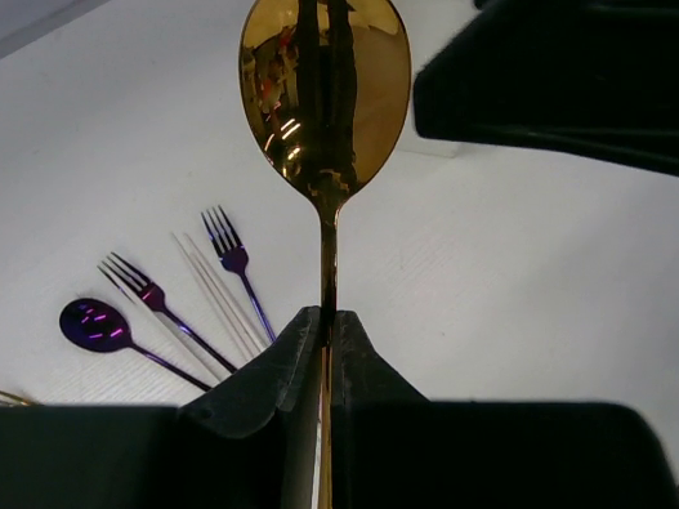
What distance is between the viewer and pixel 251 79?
0.380ft

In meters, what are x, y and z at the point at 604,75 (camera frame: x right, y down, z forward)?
(0.042, -0.028, 0.079)

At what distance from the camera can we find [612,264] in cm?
46.4

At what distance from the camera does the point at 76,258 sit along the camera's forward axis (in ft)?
1.429

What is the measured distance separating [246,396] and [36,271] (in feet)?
1.391

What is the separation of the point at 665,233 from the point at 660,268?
0.038m

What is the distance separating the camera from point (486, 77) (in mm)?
86

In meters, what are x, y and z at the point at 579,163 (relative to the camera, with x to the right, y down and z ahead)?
(0.239, -0.091, 0.497)

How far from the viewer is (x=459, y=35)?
3.34 inches

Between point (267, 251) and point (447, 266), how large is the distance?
162 mm

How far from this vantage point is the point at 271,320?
0.429m

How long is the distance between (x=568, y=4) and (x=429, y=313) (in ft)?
1.238

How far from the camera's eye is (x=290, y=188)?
46.9 centimetres

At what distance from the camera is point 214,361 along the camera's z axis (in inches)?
16.35

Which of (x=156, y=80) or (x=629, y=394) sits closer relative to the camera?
(x=629, y=394)

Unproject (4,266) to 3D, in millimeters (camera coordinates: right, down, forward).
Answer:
(-285, 10, 429)

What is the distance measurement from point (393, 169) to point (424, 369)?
18.8cm

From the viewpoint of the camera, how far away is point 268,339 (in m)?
0.424

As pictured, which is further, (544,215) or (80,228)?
(544,215)

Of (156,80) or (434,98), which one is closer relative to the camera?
(434,98)

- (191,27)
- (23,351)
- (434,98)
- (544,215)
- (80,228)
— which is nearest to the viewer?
(434,98)

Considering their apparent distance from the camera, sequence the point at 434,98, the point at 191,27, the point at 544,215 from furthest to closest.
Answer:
1. the point at 191,27
2. the point at 544,215
3. the point at 434,98

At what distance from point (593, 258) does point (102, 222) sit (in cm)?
44.9
